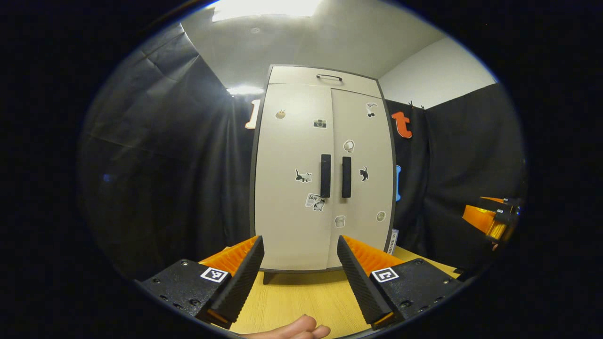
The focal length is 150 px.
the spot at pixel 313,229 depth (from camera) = 16.5 in.
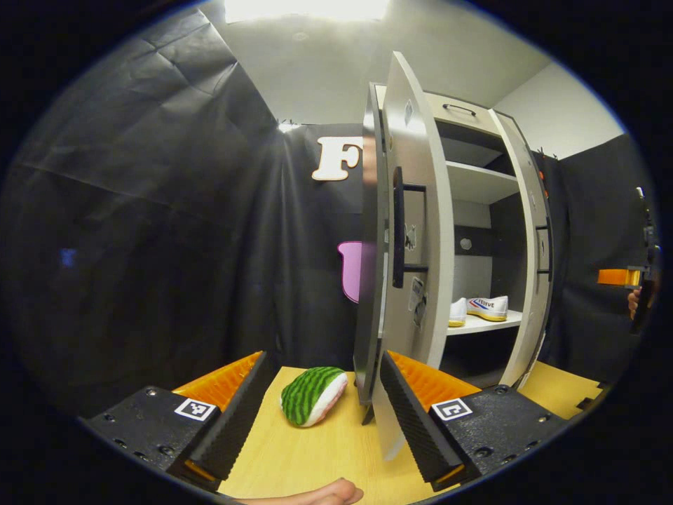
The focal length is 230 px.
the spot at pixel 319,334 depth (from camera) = 36.8 in.
